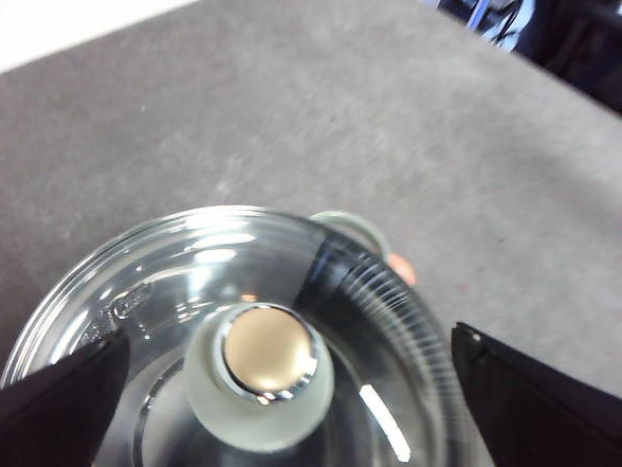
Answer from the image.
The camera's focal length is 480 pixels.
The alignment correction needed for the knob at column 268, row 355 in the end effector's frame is 0.010 m left and 0.047 m down.
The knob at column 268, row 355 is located 0.080 m from the end effector's fingertips.
